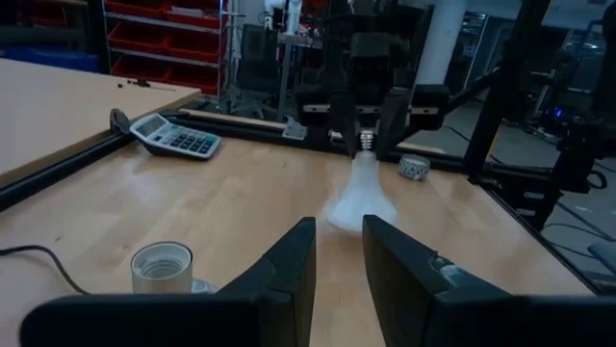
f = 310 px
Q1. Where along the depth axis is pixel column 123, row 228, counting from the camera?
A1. 14.2 in.

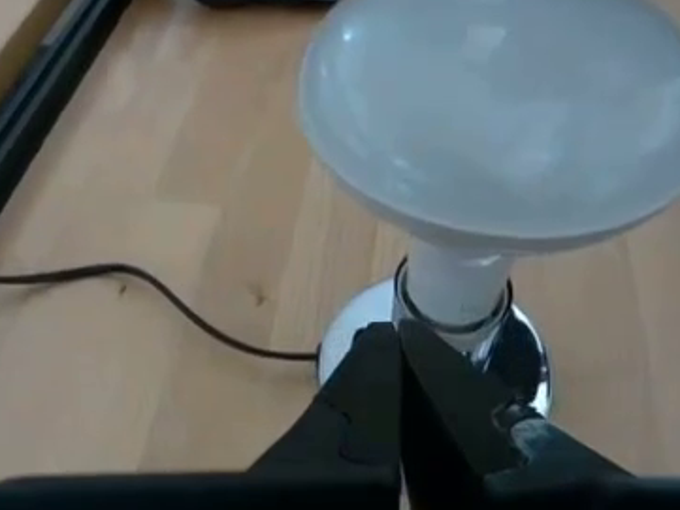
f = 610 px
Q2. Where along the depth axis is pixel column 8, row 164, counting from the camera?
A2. 13.5 in.

